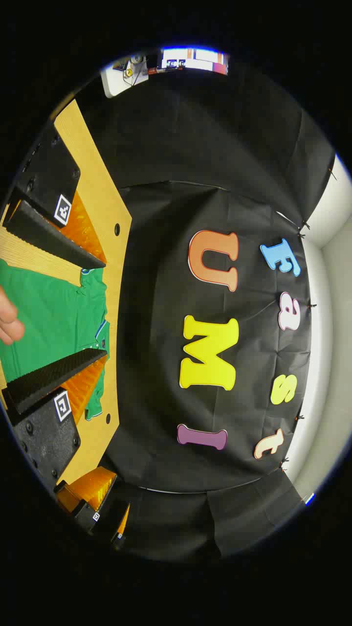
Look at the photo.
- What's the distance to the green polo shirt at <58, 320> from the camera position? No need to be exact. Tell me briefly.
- About 26 cm from the camera.
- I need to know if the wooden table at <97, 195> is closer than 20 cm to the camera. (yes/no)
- No.
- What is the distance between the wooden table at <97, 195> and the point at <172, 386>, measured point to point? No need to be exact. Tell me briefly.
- About 79 cm apart.
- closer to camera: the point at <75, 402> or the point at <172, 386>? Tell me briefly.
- The point at <75, 402> is closer to the camera.
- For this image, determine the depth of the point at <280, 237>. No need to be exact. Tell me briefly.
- I'd estimate 69 cm.
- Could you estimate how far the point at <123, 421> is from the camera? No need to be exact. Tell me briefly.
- Roughly 65 cm.
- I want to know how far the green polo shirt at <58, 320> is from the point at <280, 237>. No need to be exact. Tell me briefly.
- They're about 124 cm apart.
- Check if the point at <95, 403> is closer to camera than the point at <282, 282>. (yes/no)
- Yes.
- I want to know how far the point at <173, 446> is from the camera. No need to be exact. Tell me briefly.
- About 61 cm from the camera.
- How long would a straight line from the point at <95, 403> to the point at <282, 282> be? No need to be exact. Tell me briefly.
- 116 cm or so.
